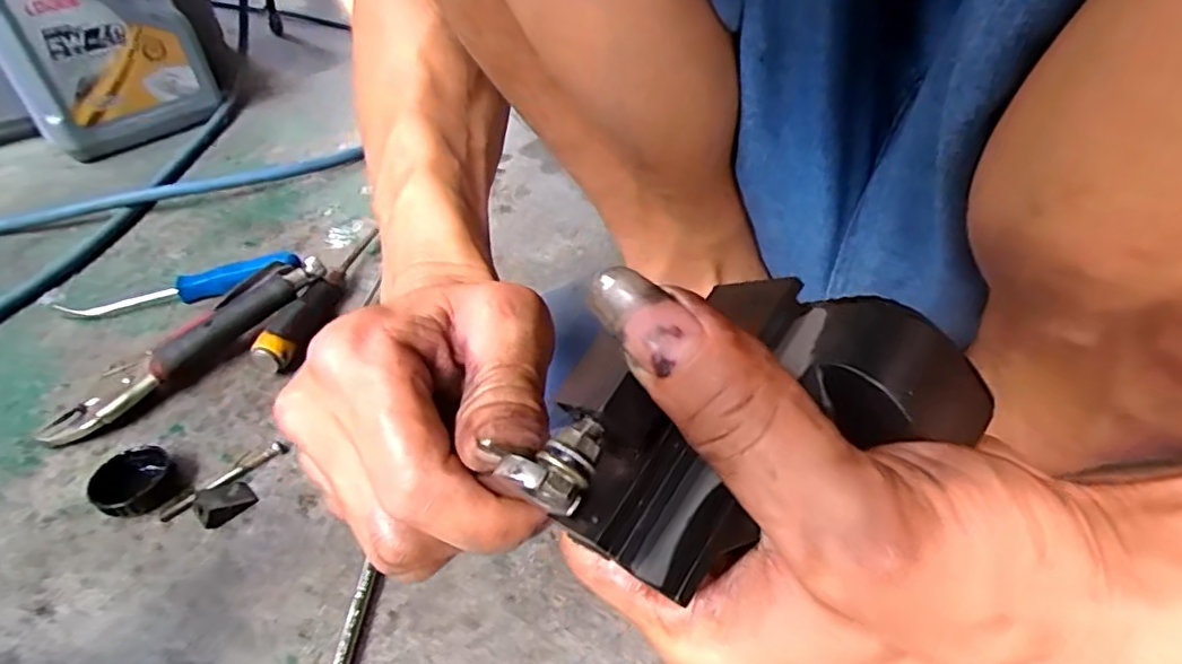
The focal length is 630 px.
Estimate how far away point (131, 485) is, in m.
0.387
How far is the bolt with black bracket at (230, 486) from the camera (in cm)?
39.6
